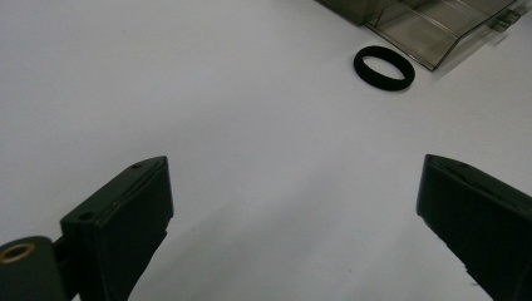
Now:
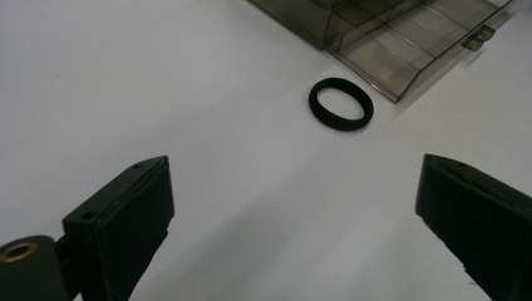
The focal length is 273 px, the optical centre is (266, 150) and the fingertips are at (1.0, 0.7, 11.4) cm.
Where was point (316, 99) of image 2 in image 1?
[362, 61]
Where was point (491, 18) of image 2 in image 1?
[514, 4]
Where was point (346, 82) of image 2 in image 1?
[388, 50]
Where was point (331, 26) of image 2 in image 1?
[372, 4]
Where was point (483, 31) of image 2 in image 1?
[509, 15]
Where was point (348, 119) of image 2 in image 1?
[393, 79]
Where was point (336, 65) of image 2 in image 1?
[375, 39]
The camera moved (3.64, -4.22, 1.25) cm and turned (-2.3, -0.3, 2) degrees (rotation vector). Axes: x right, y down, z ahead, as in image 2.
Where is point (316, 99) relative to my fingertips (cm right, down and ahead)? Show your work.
In image 1: (362, 61)
Lens distortion: small
With the camera's turn undone = (362, 61) rotated by (2.3, 0.3, -2) degrees = (362, 45)
Shift in y = 45 - 99 = -54 px
Pixels from centre = 45 - 150 = -105 px
Depth = (focal length * move down - pixels from centre * move ahead) / shift = (273 * (-4.22) - (-105) * 1.25) / (-54) = (-1152.06 - (-131.25)) / (-54) = -1020.81 / (-54) = 18.9 cm
Right of the camera = (x - centre x) * depth / focal length = (316 - 266) * 18.9 / 273 = 3.5 cm
Down from the camera = (y - centre y) * depth / focal length = (99 - 150) * 18.9 / 273 = -3.5 cm
Offset = (right, down, depth) - fingertips = (3.5, -3.5, 18.9) - (1.0, 0.7, 11.4) = (2.5, -4.2, 7.5) cm
Between the fingers? no
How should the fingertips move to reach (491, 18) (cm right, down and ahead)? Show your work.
In image 1: (514, 4)
Lens distortion: small
With the camera's turn undone = (514, 4) rotated by (2.3, 0.3, -2) degrees = (517, -20)
Shift in y = -20 - 18 = -38 px
Pixels from centre = -20 - 150 = -170 px
Depth = (focal length * move down - pixels from centre * move ahead) / shift = (273 * (-4.22) - (-170) * 1.25) / (-38) = (-1152.06 - (-212.5)) / (-38) = -939.56 / (-38) = 24.7 cm
Right of the camera ≈ 20.5 cm
Down from the camera ≈ -12.1 cm
Offset = (right, down, depth) - fingertips = (20.5, -12.1, 24.7) - (1.0, 0.7, 11.4) = (19.5, -12.8, 13.3) cm
Between the fingers? no
